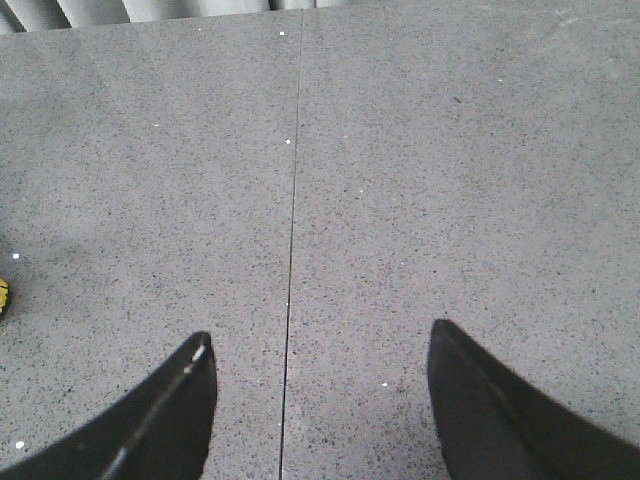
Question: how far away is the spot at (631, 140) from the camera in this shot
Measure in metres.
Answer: 0.455 m

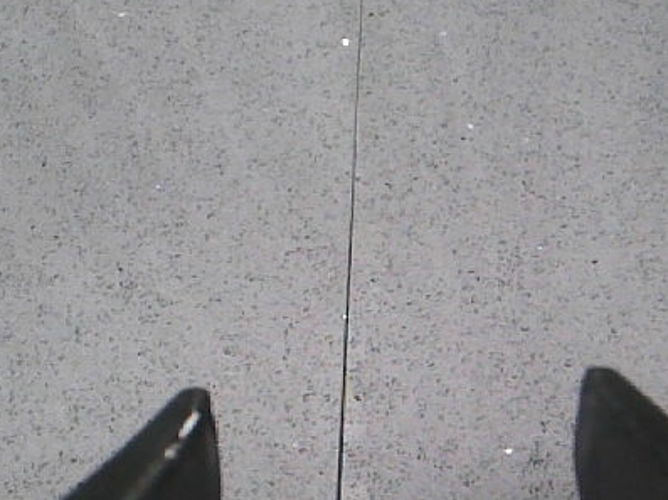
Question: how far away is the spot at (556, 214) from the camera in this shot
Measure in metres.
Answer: 0.406 m

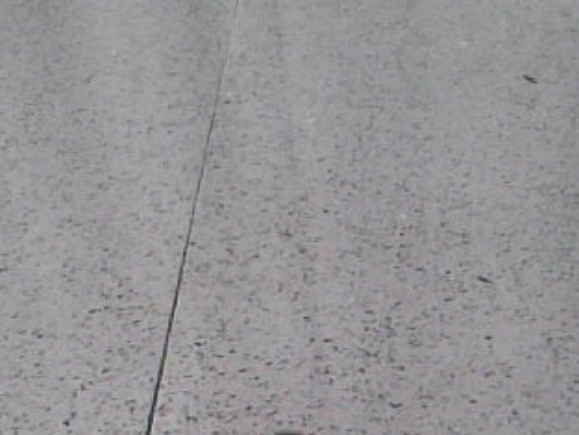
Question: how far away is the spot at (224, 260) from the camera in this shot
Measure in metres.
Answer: 0.375 m

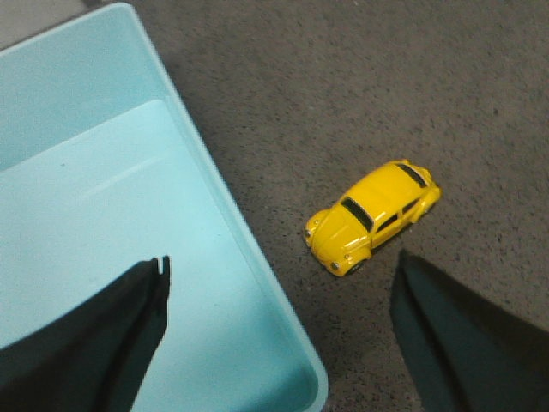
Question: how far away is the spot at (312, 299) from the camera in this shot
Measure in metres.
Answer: 0.302 m

